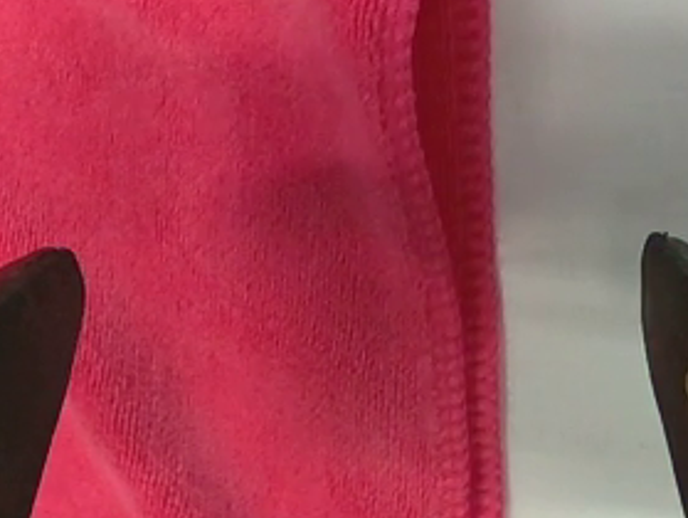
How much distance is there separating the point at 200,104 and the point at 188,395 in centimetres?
6.1

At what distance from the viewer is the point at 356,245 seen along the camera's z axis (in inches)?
6.93

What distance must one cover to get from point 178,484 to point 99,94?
83 mm

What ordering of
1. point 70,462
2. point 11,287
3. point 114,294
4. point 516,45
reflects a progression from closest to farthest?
point 11,287 < point 516,45 < point 114,294 < point 70,462

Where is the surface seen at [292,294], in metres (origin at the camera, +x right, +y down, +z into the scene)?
(-0.009, 0.006, 0.184)

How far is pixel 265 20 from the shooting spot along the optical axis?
0.538 ft

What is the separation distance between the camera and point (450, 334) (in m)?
0.175

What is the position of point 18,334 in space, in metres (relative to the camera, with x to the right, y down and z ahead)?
(-0.041, 0.009, 0.128)

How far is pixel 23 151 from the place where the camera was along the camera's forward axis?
19.4 cm

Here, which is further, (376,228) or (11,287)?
(376,228)

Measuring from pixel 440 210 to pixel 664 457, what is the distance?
0.202 ft

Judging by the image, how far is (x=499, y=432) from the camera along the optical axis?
0.609 feet

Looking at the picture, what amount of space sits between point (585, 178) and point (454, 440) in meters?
0.055

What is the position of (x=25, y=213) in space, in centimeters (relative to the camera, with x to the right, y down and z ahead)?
(-6.4, -0.9, 19.9)

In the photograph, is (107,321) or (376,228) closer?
(376,228)

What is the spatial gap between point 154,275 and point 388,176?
5.5 cm

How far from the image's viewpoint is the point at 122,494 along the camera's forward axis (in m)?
0.220

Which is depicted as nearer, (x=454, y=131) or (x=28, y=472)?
(x=28, y=472)

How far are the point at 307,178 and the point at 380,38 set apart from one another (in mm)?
33

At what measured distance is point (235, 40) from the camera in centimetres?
16.9

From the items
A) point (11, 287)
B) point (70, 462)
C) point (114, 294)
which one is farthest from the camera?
point (70, 462)

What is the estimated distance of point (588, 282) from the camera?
0.555 feet

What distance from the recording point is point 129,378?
204 millimetres
